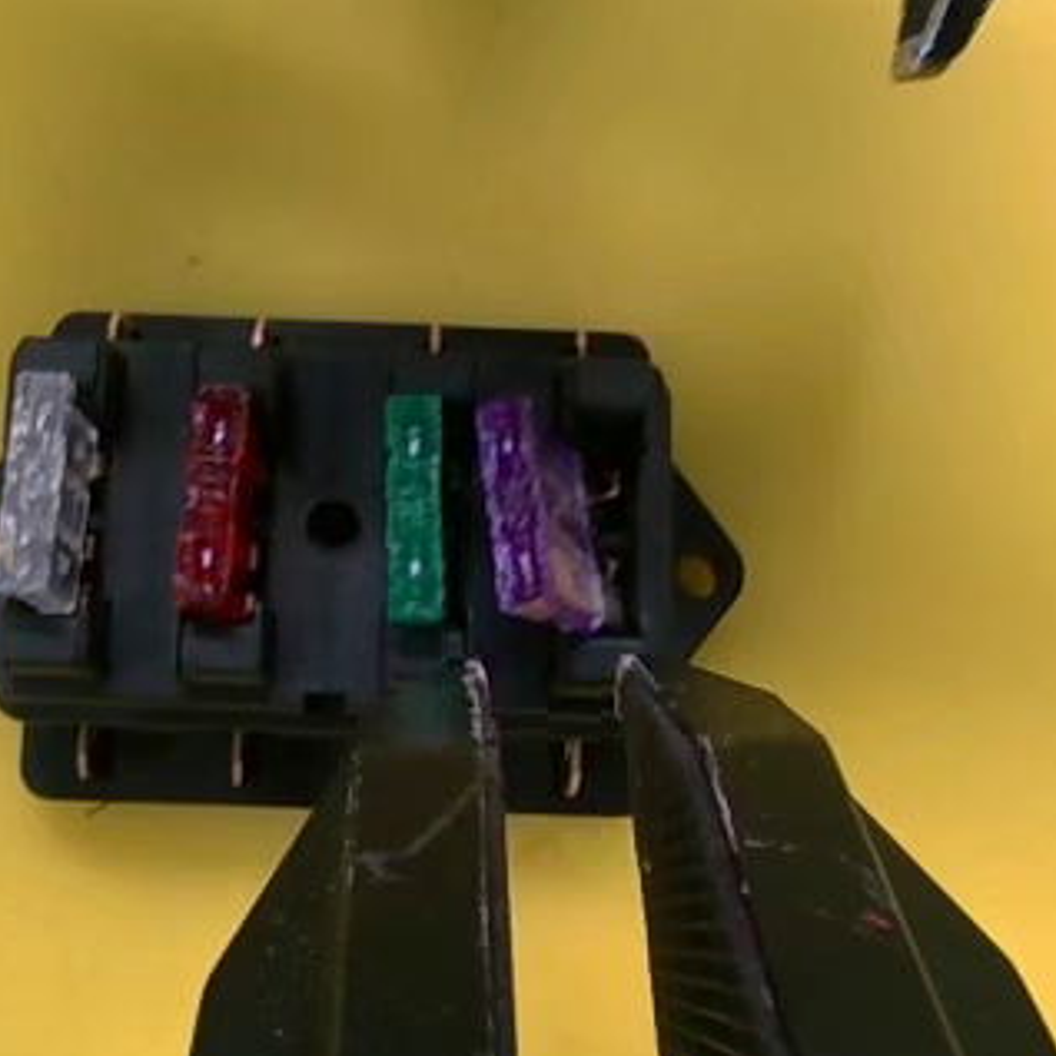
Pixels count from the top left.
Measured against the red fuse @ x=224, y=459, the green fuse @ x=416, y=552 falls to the right in the image.
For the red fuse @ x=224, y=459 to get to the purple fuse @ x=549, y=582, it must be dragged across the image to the right.
